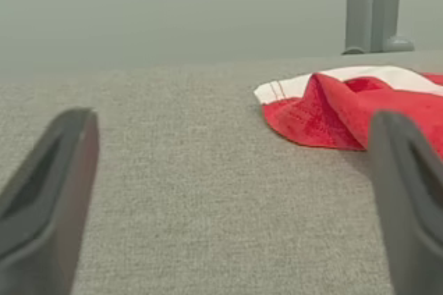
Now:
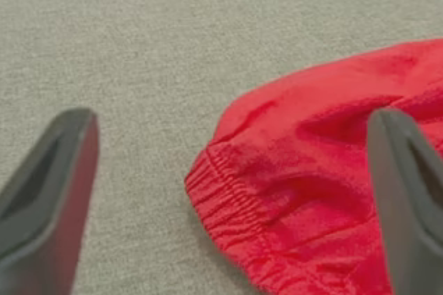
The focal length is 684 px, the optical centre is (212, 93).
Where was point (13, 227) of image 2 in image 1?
on the gripper
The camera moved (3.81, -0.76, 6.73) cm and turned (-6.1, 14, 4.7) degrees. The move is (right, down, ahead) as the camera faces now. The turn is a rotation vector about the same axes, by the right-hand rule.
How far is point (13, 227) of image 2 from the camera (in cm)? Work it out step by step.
In image 1: it moves with the camera, so can't triangulate
Estimated depth ≈ 8.1 cm
